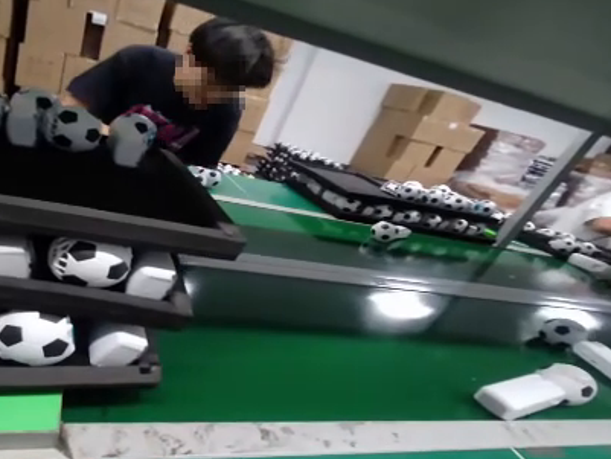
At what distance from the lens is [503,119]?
711.3 centimetres

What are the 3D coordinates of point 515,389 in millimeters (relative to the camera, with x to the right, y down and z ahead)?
(237, 246, 572)

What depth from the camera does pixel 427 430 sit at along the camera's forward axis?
0.468 meters

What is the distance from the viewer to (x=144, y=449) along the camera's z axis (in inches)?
12.70

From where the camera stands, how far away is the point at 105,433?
32.2 cm

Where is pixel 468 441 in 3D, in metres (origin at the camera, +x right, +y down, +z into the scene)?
(0.157, 0.275, 0.472)

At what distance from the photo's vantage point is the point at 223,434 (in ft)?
1.191

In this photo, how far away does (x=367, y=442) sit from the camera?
41.7 centimetres

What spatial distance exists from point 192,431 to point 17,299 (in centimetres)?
19.7

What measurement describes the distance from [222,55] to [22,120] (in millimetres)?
760

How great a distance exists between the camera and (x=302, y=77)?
6178 mm

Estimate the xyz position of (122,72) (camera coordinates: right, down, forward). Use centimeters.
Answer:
(-48.3, -54.1, 122.9)

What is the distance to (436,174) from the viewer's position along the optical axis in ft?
21.686

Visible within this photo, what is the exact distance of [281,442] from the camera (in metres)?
0.380
